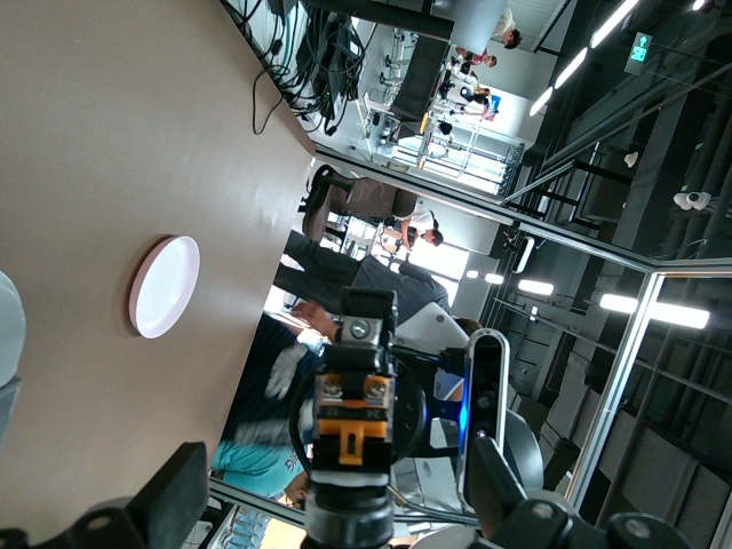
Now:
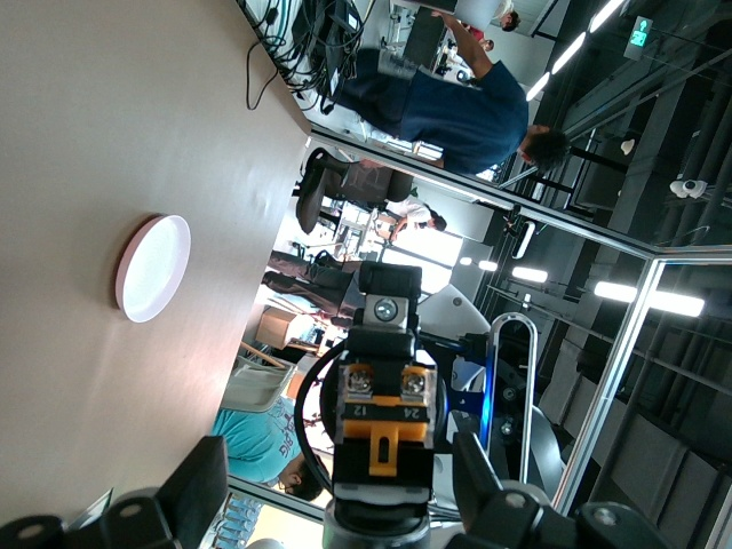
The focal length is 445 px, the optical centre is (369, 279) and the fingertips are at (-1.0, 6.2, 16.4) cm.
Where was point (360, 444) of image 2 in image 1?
[333, 439]
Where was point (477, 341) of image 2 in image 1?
[456, 354]
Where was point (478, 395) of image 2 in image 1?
[457, 403]
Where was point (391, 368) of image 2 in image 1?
[358, 378]
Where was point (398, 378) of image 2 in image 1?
[363, 385]
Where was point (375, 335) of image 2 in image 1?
[347, 351]
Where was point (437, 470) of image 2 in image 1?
[424, 473]
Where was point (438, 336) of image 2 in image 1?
[417, 351]
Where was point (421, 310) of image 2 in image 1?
[405, 327]
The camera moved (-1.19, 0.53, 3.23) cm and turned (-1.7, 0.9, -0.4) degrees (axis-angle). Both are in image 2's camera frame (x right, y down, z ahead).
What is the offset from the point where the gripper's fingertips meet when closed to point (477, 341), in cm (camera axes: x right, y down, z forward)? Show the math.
Same point in image 1: (456, 354)
Lens distortion: small
Without the rotation = (456, 354) rotated by (1.7, -0.9, 0.4) degrees = (448, 341)
Shift in x = 448 − 477 = -29 px
Pixels from centre = 448 − 369 = 79 px
Depth = (focal length × move right − pixels from centre × move ahead) / shift = (445 × (-1.19) − 79 × 3.23) / (-29) = (-529.55 − 255.17) / (-29) = -784.72 / (-29) = 27.1 cm
Right of the camera = (x − centre x) × depth / focal length = (477 − 369) × 27.1 / 445 = 6.6 cm
Down from the camera = (y − centre y) × depth / focal length = (341 − 279) × 27.1 / 445 = 3.8 cm
From the fingertips = (right, down, depth) − fingertips = (6.6, 3.8, 27.1) − (-1.0, 6.2, 16.4) = (7.6, -2.4, 10.7) cm
Is that point where the fingertips would close? no
